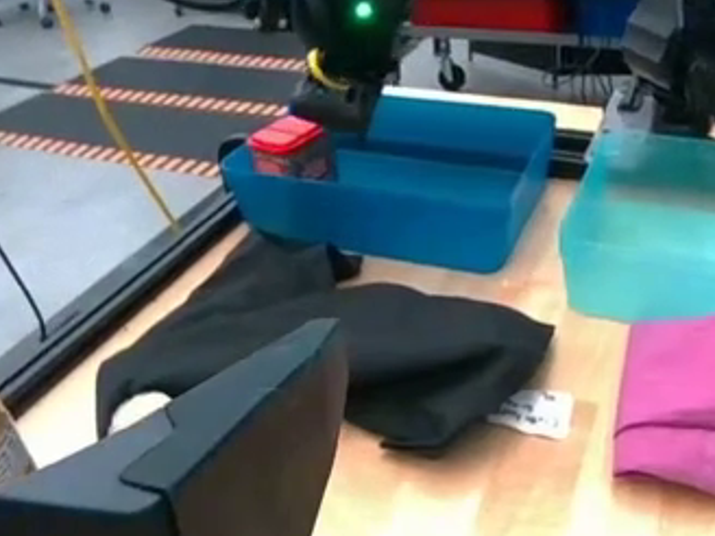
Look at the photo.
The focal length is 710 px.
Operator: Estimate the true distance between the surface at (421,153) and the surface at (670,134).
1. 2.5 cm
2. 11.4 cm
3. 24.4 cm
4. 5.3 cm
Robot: 3
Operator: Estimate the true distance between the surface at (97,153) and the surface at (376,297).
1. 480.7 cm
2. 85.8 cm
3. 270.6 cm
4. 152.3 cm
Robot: 3
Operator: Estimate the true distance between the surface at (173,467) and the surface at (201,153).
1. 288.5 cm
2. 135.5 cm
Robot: 1
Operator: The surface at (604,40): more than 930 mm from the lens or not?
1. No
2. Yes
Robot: 2
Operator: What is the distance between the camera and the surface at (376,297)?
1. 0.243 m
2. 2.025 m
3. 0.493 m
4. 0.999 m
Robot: 3
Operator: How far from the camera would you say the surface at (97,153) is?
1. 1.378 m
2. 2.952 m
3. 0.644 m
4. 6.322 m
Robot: 2
